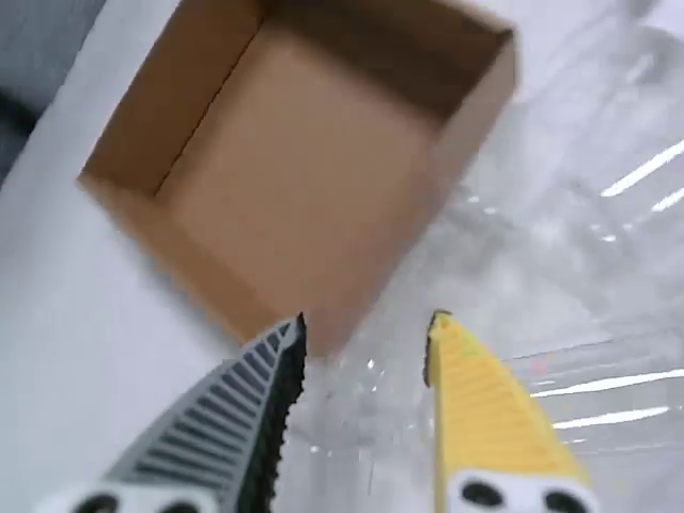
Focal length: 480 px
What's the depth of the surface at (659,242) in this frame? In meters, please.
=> 0.180 m.
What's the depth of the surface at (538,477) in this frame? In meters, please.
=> 0.076 m.
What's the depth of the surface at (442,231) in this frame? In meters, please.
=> 0.208 m.
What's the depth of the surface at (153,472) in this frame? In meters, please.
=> 0.080 m.
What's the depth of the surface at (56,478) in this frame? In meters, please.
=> 0.287 m.
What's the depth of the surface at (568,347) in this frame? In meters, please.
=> 0.188 m.
